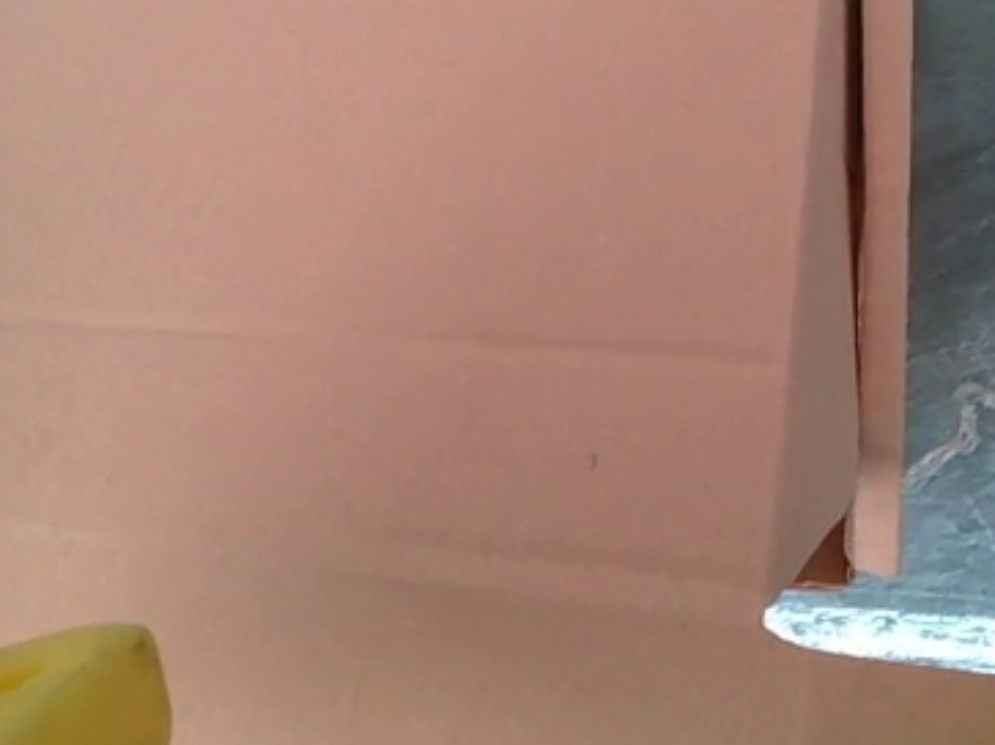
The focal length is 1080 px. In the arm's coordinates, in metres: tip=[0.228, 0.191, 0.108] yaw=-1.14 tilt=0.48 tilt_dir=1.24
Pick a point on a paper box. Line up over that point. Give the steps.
Paper box: at (352, 275)
Where the gripper would land: (635, 623)
Gap right in the image ≈ -0.040 m
Gap up in the image ≈ 0.030 m
Image right, in the arm's axes = (cos(yaw), sin(yaw)) = (cos(-1.14), sin(-1.14)) = (0.418, -0.909)
Image up, in the arm's axes = (-sin(yaw), cos(yaw)) = (0.909, 0.418)
Move = gap right × image right + gap up × image up = -0.040 × (0.418, -0.909) + 0.030 × (0.909, 0.418) = (0.011, 0.049) m
Goal = tip + move = (0.228, 0.191) + (0.011, 0.049) = (0.239, 0.240) m
Length of the move = √(0.011² + 0.049²) = 0.050 m
Already lined up (within 0.02 m)? 0.050 ≥ 0.02, so no
